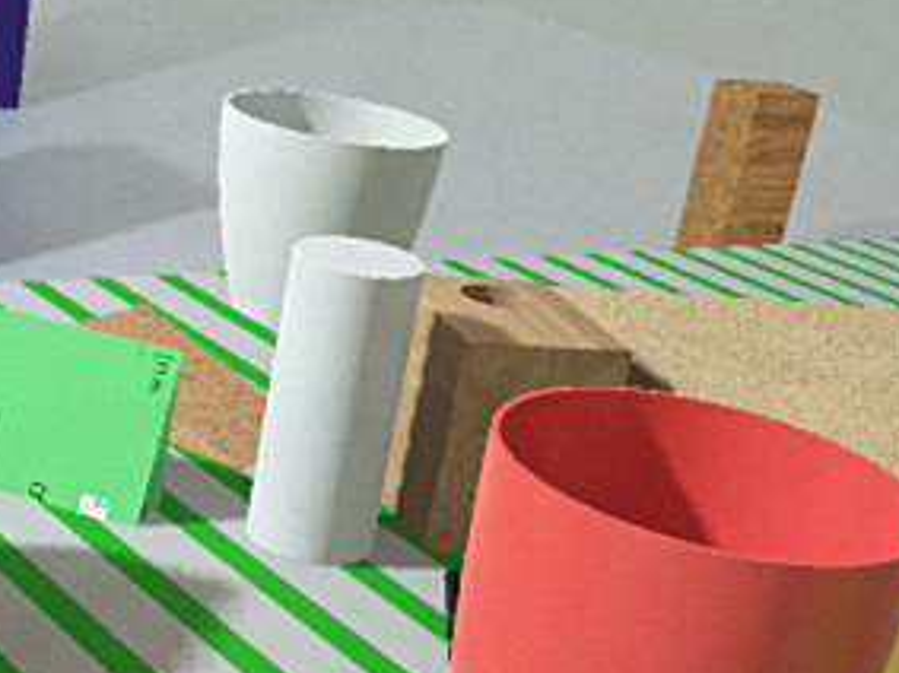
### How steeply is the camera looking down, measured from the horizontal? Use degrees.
17°.

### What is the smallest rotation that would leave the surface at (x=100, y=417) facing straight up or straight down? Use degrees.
66°.

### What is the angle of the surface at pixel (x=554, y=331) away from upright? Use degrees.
89°.

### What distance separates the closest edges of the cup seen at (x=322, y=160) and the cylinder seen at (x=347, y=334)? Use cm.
15.7 cm.

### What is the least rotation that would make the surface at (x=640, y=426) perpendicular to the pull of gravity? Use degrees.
90°.

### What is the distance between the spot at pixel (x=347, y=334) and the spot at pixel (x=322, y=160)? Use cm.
19.4 cm.

